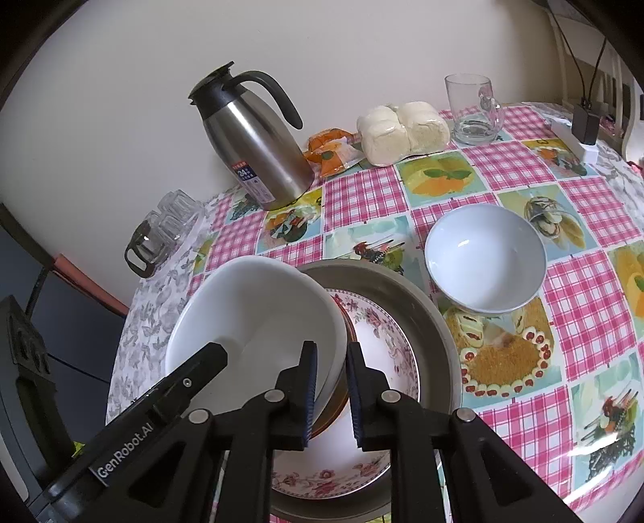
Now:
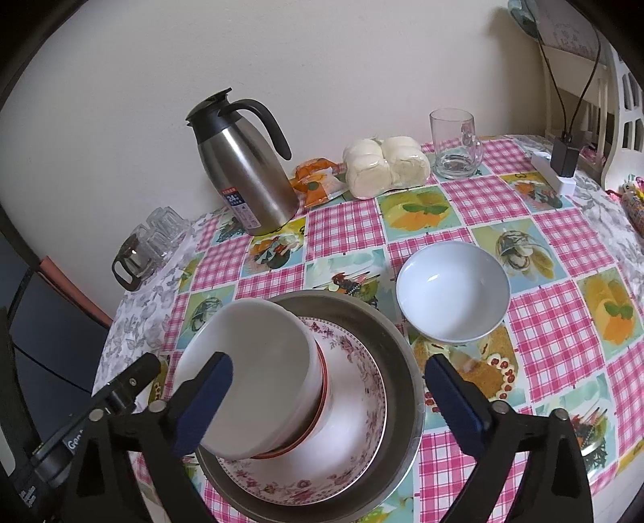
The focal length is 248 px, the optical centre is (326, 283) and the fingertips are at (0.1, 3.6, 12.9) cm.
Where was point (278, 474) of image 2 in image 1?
[298, 463]
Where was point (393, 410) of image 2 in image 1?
[426, 391]
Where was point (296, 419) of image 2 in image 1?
[321, 402]
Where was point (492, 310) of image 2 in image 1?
[527, 279]
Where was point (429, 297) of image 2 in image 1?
[460, 264]
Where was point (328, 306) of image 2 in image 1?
[351, 276]
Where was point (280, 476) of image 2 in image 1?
[301, 466]
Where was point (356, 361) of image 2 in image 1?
[384, 335]
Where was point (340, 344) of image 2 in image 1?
[365, 317]
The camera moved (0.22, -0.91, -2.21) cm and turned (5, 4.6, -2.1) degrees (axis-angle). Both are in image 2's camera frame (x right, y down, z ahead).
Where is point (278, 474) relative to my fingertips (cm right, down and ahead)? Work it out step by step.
Match in image 1: (298, 463)
Lens distortion: too large to triangulate
Estimated depth ≈ 17.3 cm
Right of the camera ≈ -4.4 cm
Down from the camera ≈ 17.3 cm
From the fingertips = (right, down, depth) - fingertips = (-4.4, 17.3, 17.3) - (0.1, 3.6, 12.9) = (-4.5, 13.7, 4.4) cm
If I closed now, would that point be between the fingertips? no
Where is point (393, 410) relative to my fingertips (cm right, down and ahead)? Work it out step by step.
Match in image 1: (426, 391)
Lens distortion: too large to triangulate
Estimated depth ≈ 16.6 cm
Right of the camera ≈ 5.1 cm
Down from the camera ≈ 9.6 cm
From the fingertips = (right, down, depth) - fingertips = (5.1, 9.6, 16.6) - (0.1, 3.6, 12.9) = (5.0, 6.0, 3.7) cm
If I closed now, would that point be between the fingertips? no
